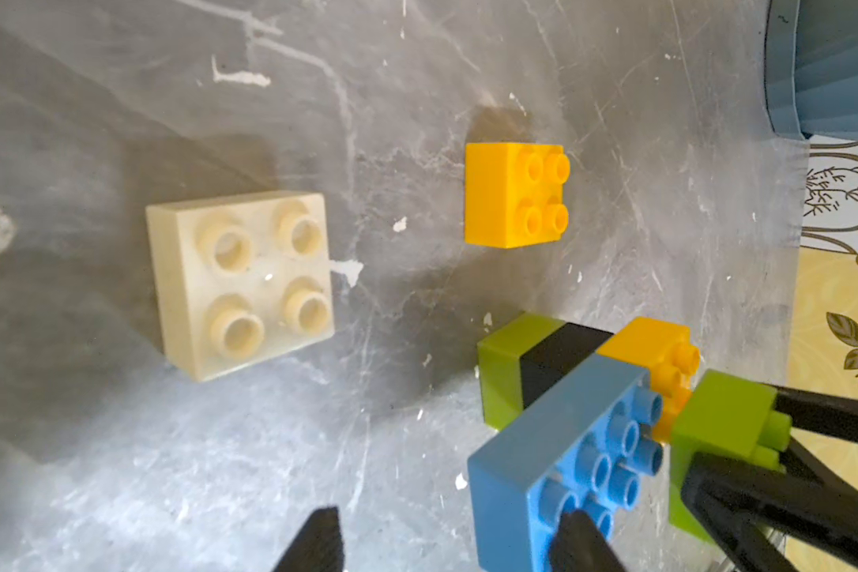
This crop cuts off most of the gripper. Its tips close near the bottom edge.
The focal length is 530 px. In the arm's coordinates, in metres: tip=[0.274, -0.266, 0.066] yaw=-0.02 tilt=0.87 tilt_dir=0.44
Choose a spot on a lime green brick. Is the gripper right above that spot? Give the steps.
Lime green brick: at (502, 348)
Where the gripper would land: (273, 434)
Error right in the image ~ 0.081 m
Error up in the image ~ 0.005 m
Image right, in the arm's axes = (cos(yaw), sin(yaw)) = (cos(-0.02), sin(-0.02)) = (1.000, -0.020)
Image up, in the arm's axes = (-sin(yaw), cos(yaw)) = (0.020, 1.000)
Move = error right * image right + error up * image up = 0.081 * (1.000, -0.020) + 0.005 * (0.020, 1.000) = (0.081, 0.003) m
Target = tip + move = (0.274, -0.266) + (0.081, 0.003) = (0.355, -0.263) m
Distance to move = sqrt(0.081**2 + 0.003**2) = 0.081 m
Lined up (within 0.02 m)? 0.081 >= 0.02, so no
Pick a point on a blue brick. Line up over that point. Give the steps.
Blue brick: at (576, 453)
Where the gripper would land: (273, 434)
Error right in the image ~ 0.050 m
Error up in the image ~ -0.004 m
Image right, in the arm's axes = (cos(yaw), sin(yaw)) = (cos(-0.02), sin(-0.02)) = (1.000, -0.020)
Image up, in the arm's axes = (-sin(yaw), cos(yaw)) = (0.020, 1.000)
Move = error right * image right + error up * image up = 0.050 * (1.000, -0.020) + (-0.004) * (0.020, 1.000) = (0.050, -0.005) m
Target = tip + move = (0.274, -0.266) + (0.050, -0.005) = (0.324, -0.271) m
Distance to move = sqrt(0.050**2 + (-0.005)**2) = 0.050 m
Already lined up (within 0.02 m)? 0.050 >= 0.02, so no
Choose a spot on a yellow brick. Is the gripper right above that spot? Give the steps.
Yellow brick: at (513, 173)
Where the gripper would land: (273, 434)
Error right in the image ~ 0.074 m
Error up in the image ~ 0.061 m
Image right, in the arm's axes = (cos(yaw), sin(yaw)) = (cos(-0.02), sin(-0.02)) = (1.000, -0.020)
Image up, in the arm's axes = (-sin(yaw), cos(yaw)) = (0.020, 1.000)
Move = error right * image right + error up * image up = 0.074 * (1.000, -0.020) + 0.061 * (0.020, 1.000) = (0.075, 0.060) m
Target = tip + move = (0.274, -0.266) + (0.075, 0.060) = (0.349, -0.206) m
Distance to move = sqrt(0.075**2 + 0.060**2) = 0.096 m
Lined up (within 0.02 m)? 0.096 >= 0.02, so no
